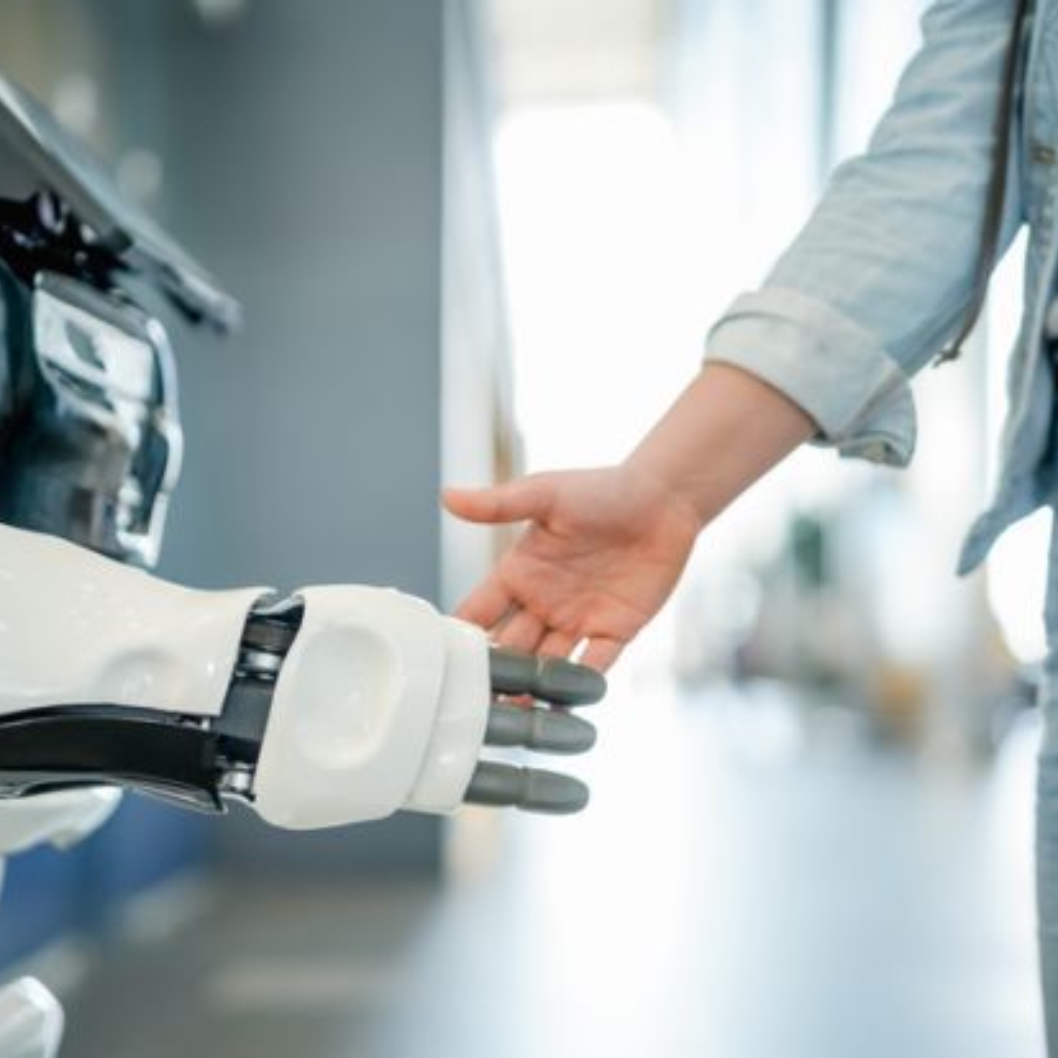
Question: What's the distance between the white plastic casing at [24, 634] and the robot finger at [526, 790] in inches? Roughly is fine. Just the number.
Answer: 10

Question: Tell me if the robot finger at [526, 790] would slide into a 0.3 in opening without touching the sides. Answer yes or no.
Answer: No

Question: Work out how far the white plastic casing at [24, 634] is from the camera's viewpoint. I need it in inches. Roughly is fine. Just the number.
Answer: 26

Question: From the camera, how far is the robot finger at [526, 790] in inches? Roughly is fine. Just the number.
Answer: 28

